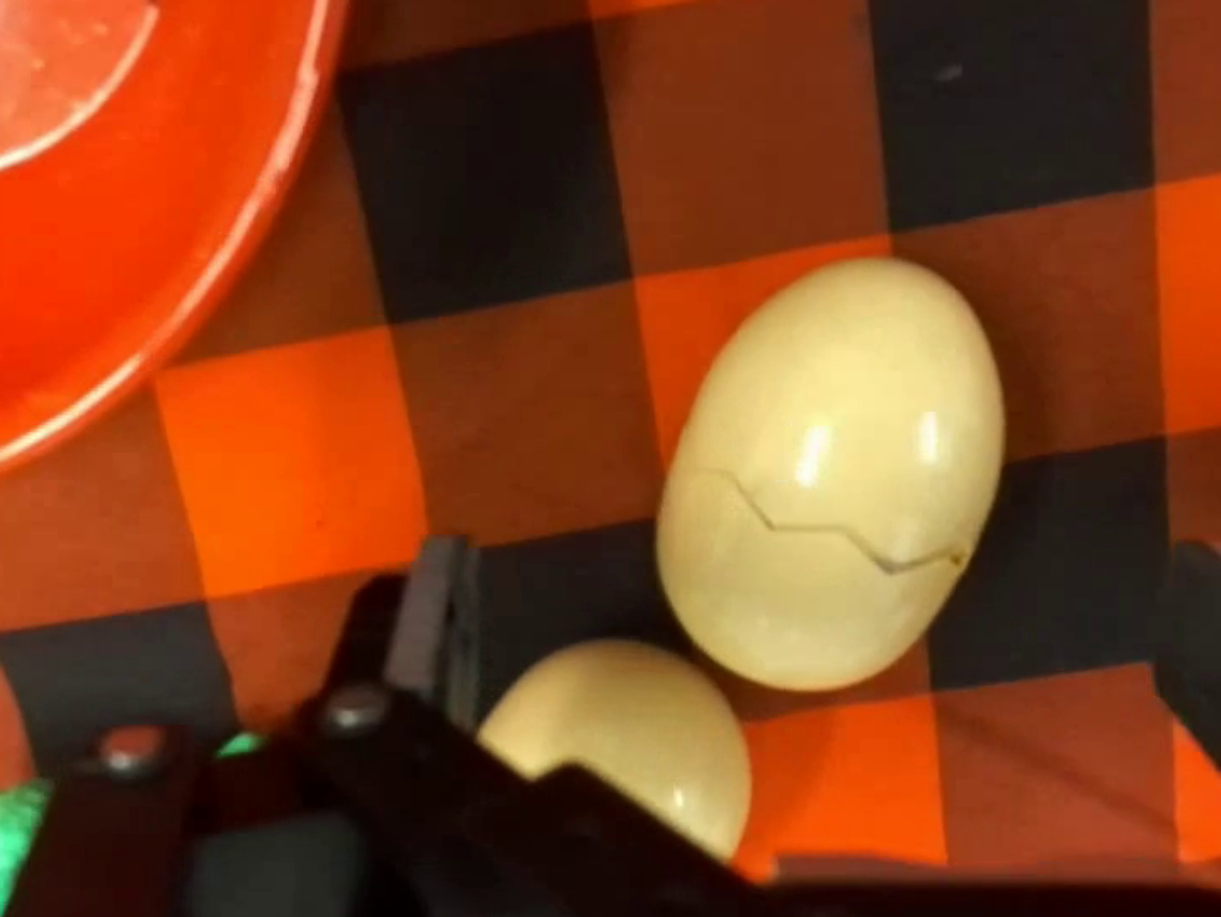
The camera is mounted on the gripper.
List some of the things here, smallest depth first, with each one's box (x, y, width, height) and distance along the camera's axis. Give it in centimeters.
white round object: [656, 259, 347, 432], 15.9 cm
white round object: [480, 640, 272, 217], 18.7 cm

